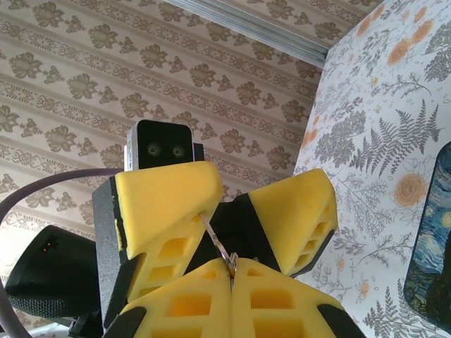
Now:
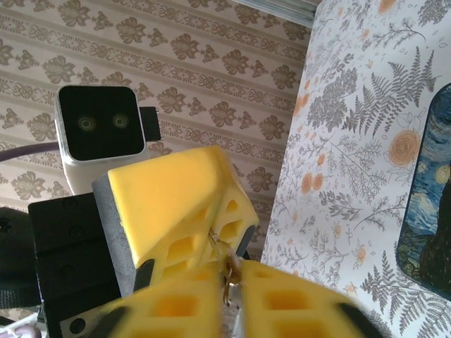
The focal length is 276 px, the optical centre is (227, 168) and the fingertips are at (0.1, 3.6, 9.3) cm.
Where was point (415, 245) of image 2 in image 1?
[422, 282]
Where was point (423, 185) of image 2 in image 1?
[430, 227]
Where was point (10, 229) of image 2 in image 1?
[58, 246]
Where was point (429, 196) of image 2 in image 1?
[436, 237]
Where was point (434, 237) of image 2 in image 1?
[440, 276]
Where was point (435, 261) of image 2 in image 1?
[440, 298]
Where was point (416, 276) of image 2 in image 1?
[423, 311]
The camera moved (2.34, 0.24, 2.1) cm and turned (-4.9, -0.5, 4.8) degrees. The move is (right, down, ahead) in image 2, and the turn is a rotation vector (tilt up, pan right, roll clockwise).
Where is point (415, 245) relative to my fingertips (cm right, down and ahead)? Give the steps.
Match in image 1: (422, 282)
Lens distortion: small
Without the rotation = (422, 282) rotated by (4.9, 0.5, -4.8) degrees = (428, 240)
Shift in x = 428 − 415 = 13 px
Pixels from centre = 428 − 227 = 201 px
Depth = (focal length × move right − pixels from centre × move ahead) / shift = (276 × 2.34 − 201 × 2.1) / 13 = (645.84 − 422.1) / 13 = 223.74 / 13 = 17.2 cm
Right of the camera ≈ 11.9 cm
Down from the camera ≈ 4.8 cm
Offset = (right, down, depth) − fingertips = (11.9, 4.8, 17.2) − (0.1, 3.6, 9.3) = (11.8, 1.2, 7.9) cm
Would the fingertips close on that exact spot? no
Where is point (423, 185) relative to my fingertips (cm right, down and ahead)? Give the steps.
Match in image 1: (430, 227)
Lens distortion: small
Without the rotation = (430, 227) rotated by (4.9, 0.5, -4.8) degrees = (435, 186)
Shift in x = 435 − 423 = 12 px
Pixels from centre = 435 − 227 = 208 px
Depth = (focal length × move right − pixels from centre × move ahead) / shift = (276 × 2.34 − 208 × 2.1) / 12 = (645.84 − 436.8) / 12 = 209.04 / 12 = 17.4 cm
Right of the camera ≈ 12.6 cm
Down from the camera ≈ 1.1 cm
Offset = (right, down, depth) − fingertips = (12.6, 1.1, 17.4) − (0.1, 3.6, 9.3) = (12.5, -2.5, 8.1) cm
Would the fingertips close on that exact spot? no
